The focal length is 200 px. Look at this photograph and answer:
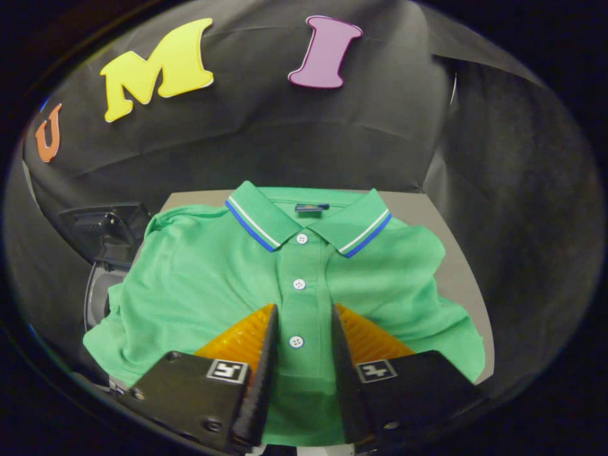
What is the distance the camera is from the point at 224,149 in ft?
1.713

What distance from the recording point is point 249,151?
547 mm

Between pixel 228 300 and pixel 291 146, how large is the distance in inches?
21.51

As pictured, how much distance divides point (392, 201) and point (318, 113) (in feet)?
1.309

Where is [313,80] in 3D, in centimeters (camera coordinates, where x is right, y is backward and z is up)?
(2.3, -38.7, 43.8)

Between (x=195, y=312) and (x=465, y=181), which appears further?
(x=465, y=181)

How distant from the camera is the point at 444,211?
1.624 ft

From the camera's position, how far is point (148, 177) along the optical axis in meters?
0.518

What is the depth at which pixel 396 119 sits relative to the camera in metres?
0.437

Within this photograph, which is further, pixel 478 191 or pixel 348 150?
pixel 348 150

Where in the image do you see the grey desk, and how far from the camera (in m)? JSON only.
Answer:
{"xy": [453, 272], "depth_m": 0.165}

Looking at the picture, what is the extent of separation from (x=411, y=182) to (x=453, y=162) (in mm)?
174

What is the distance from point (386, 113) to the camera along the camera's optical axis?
0.435 metres

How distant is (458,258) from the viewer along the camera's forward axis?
0.586ft

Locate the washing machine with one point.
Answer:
(102,278)

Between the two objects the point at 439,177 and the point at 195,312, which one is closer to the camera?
the point at 195,312

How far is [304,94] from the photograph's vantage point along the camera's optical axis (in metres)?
0.425

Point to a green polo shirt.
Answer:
(200, 278)

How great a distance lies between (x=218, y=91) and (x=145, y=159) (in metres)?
0.336

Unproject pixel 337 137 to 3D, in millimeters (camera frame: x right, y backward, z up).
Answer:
(96, -539, 304)
